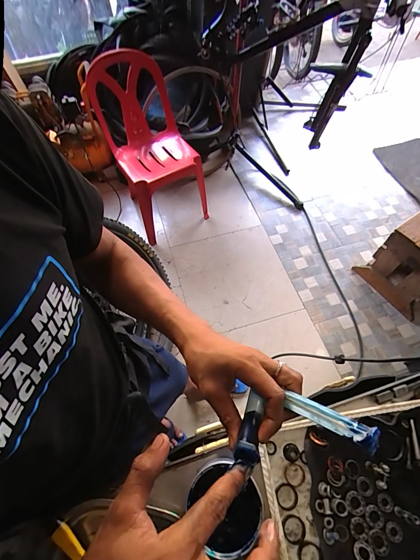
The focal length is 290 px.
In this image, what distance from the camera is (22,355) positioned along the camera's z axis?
9.23 inches

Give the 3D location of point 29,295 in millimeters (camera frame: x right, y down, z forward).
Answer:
(-144, 12, 232)

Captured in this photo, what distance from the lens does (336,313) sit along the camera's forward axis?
5.006 feet

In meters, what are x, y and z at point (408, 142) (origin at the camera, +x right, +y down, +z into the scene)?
(1.458, -1.015, 2.146)

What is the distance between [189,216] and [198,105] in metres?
0.701

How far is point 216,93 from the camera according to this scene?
1800mm

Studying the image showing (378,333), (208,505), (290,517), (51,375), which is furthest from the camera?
(378,333)

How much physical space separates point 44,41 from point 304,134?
199.1 centimetres

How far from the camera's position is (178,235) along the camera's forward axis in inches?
73.36

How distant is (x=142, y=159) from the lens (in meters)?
1.568

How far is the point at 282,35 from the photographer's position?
4.033 feet

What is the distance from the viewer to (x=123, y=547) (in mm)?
214

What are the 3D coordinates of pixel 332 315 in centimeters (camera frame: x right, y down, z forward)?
(64.0, 18.6, 152.0)

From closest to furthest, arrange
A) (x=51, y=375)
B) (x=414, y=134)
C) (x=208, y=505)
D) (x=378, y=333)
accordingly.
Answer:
1. (x=208, y=505)
2. (x=51, y=375)
3. (x=378, y=333)
4. (x=414, y=134)

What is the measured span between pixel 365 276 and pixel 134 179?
4.333 ft

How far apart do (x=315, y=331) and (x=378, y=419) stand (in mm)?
1021

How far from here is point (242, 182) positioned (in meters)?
2.066

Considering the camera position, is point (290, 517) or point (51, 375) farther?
point (290, 517)

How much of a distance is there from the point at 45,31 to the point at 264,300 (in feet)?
7.922

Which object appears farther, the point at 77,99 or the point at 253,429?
the point at 77,99

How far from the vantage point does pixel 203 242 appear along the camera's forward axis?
5.641 feet

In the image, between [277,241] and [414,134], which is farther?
[414,134]

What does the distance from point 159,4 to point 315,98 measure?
1444 mm
